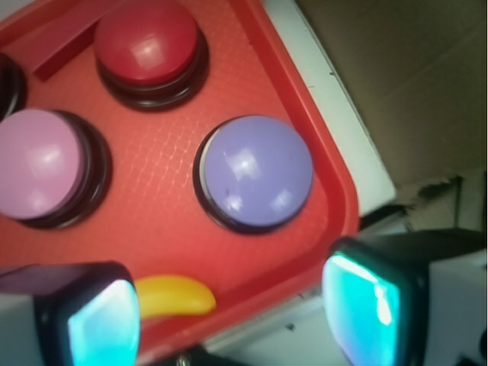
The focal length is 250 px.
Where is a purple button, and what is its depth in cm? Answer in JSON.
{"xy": [255, 172], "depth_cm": 15.5}
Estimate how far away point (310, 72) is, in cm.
21.2
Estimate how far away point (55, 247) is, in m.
0.176
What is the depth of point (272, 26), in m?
0.192
